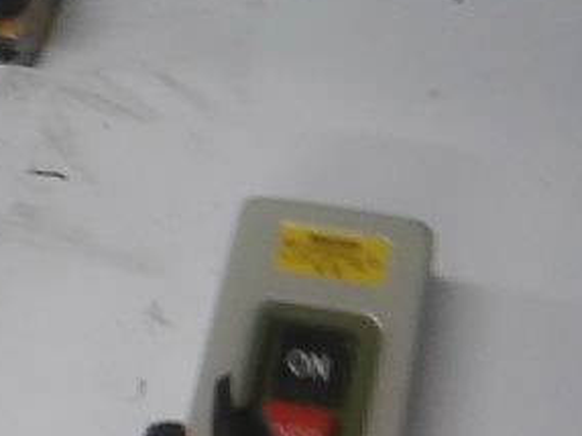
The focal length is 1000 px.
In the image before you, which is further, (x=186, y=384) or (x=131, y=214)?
(x=131, y=214)

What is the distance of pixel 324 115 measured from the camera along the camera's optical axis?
1.145ft

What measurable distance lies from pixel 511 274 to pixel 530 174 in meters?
0.036

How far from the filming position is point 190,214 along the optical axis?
13.11 inches

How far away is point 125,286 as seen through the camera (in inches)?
12.69

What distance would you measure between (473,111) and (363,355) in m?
0.123

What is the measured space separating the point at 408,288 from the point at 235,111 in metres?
0.110

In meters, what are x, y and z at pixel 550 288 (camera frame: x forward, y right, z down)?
(0.325, 0.081, 0.022)

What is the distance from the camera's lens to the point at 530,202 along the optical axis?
33.6 cm

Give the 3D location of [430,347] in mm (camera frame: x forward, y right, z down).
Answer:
(316, 43, 40)

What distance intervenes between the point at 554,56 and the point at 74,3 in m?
0.172

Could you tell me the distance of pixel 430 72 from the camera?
1.168ft

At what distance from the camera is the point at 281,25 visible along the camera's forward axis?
364 millimetres

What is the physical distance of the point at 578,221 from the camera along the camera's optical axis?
33.4 centimetres

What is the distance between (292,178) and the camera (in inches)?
13.35

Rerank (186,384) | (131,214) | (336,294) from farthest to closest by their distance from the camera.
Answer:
1. (131,214)
2. (186,384)
3. (336,294)

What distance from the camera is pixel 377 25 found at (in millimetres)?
364

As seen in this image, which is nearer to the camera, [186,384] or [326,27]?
[186,384]

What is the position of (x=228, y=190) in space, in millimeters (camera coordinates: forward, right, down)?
(337, -21, -9)

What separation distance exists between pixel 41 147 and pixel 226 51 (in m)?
0.074

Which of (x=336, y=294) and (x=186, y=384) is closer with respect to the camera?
(x=336, y=294)

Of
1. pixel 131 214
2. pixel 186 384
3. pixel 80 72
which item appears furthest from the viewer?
pixel 80 72

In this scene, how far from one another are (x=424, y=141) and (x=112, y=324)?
0.398 feet
